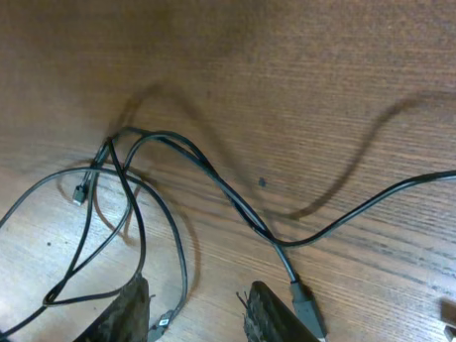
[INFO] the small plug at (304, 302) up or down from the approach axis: down
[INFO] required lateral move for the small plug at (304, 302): right
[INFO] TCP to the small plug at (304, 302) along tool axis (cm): 8
